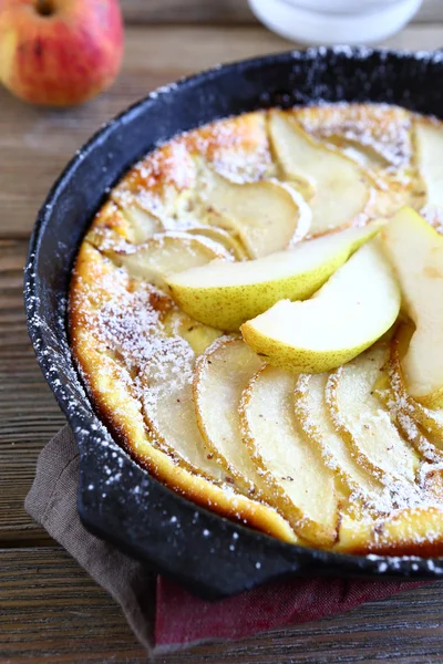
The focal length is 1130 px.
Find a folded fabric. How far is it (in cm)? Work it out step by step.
Pixel: (167, 599)
Endpoints: (24, 506), (416, 585)
Span in pixels = sqrt((416 - 24)^2 + (585 - 506)^2) = 400 px
Real span ≈ 17.2 cm
Depth = focal length * real span / span in pixels = 1130 * 17.2 / 400 = 48.6 cm
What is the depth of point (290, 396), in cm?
52.1
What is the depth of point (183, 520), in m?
0.46
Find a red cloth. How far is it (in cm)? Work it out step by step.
Pixel: (259, 608)
Endpoints: (155, 623), (423, 583)
Span in pixels = sqrt((423 - 155)^2 + (623 - 583)^2) = 271 px
Real span ≈ 11.6 cm
Depth = focal length * real span / span in pixels = 1130 * 11.6 / 271 = 48.4 cm
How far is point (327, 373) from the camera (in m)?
0.53
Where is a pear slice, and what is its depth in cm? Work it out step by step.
Pixel: (263, 279)
Endpoints: (181, 308), (378, 230)
Span in pixels = sqrt((378 - 181)^2 + (308 - 230)^2) = 212 px
Real span ≈ 10.4 cm
Depth = focal length * real span / span in pixels = 1130 * 10.4 / 212 = 55.4 cm
